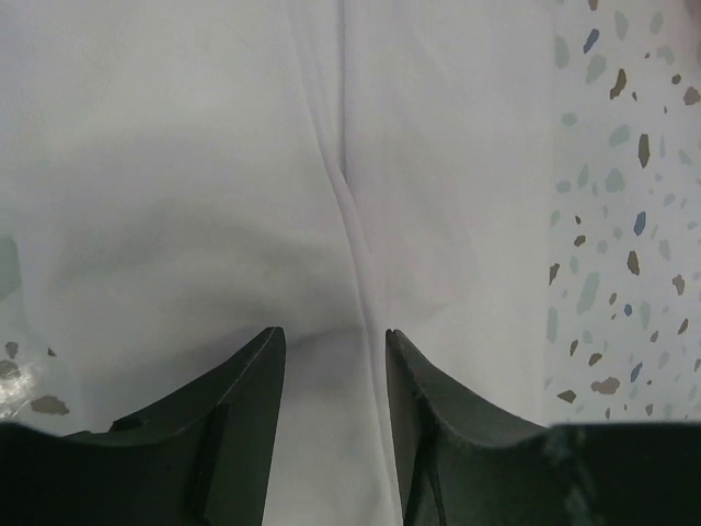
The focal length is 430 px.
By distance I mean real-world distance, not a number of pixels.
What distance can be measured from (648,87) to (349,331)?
23.9cm

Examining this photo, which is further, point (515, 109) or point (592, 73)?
point (592, 73)

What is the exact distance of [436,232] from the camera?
0.197m

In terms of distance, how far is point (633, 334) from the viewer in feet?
0.939

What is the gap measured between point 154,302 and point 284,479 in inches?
3.60

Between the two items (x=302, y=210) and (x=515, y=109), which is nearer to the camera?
(x=302, y=210)

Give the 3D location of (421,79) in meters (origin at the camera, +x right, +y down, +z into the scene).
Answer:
(0.027, -0.080, 0.182)

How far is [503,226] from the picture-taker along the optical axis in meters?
0.216

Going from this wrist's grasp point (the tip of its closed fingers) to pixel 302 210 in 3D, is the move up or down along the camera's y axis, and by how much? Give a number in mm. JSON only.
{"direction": "up", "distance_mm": 46}

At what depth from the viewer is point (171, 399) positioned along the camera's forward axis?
0.280 ft

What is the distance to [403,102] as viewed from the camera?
179mm

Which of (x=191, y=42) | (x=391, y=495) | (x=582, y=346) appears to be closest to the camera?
(x=191, y=42)

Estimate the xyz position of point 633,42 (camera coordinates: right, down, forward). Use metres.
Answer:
(0.160, -0.130, 0.245)

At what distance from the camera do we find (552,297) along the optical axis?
0.241m

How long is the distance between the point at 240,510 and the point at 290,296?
0.291 ft

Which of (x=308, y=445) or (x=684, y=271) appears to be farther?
(x=684, y=271)

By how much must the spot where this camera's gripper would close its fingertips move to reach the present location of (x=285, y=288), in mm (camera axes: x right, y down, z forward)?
(-20, -16, 18)

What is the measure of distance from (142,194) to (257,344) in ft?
0.209

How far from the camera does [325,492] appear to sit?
0.616ft

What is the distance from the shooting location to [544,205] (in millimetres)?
228

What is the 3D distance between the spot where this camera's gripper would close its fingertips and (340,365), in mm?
38

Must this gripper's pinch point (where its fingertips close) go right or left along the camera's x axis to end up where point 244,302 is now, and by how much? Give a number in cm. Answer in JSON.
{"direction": "left", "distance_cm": 3.4}

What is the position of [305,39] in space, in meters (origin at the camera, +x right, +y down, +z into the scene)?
(-0.019, -0.084, 0.157)

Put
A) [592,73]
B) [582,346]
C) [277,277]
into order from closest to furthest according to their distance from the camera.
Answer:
[277,277]
[592,73]
[582,346]

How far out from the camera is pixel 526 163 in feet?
0.715

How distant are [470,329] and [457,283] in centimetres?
2.6

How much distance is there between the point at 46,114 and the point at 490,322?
20.1 cm
